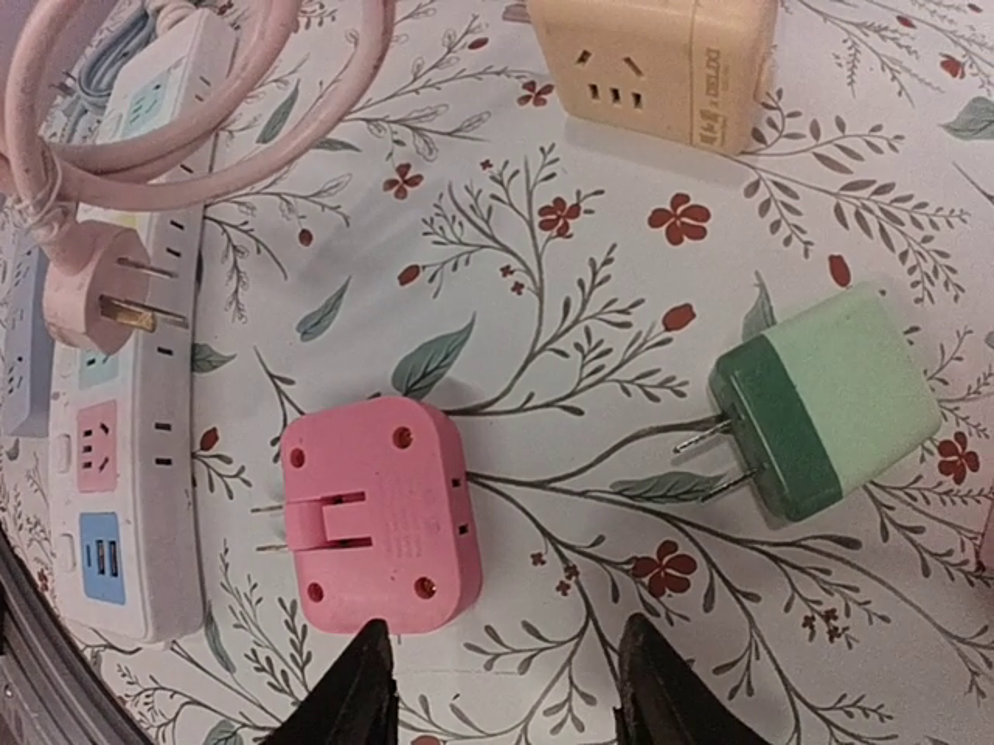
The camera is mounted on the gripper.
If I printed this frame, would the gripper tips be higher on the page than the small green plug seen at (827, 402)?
No.
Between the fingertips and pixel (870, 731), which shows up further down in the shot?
Pixel (870, 731) is further down in the shot.
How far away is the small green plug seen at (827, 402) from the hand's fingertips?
The small green plug seen at (827, 402) is 3.2 inches away.
